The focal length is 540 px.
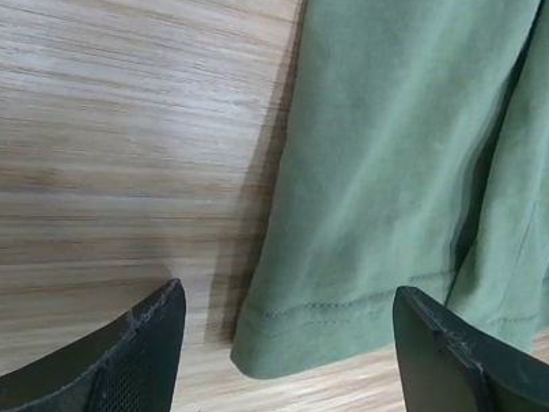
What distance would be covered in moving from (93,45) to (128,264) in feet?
0.18

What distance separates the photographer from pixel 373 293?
17.7cm

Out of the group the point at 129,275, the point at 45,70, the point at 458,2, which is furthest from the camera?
the point at 458,2

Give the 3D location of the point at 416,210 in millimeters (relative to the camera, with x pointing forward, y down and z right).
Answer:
(178, 1, 48)

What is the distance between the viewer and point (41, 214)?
4.95 inches

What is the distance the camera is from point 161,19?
12.7cm

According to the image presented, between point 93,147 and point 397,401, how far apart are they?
0.17m

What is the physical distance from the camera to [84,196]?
0.13 metres

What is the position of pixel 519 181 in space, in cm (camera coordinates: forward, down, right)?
(19.1, -0.9, 9.0)

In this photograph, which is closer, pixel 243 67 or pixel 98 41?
pixel 98 41

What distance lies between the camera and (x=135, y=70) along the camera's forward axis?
0.13 metres

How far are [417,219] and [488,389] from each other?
109 millimetres

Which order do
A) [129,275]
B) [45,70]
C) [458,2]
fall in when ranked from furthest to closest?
[458,2], [129,275], [45,70]

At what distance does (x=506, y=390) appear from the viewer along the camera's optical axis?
69 mm

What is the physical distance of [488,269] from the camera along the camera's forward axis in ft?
0.64

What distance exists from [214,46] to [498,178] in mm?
115

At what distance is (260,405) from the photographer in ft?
0.60

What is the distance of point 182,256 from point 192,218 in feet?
0.04

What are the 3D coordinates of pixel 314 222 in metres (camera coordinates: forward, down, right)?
(0.153, 0.005, 0.012)

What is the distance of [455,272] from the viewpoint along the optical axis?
0.20 m

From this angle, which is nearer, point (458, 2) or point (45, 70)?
point (45, 70)
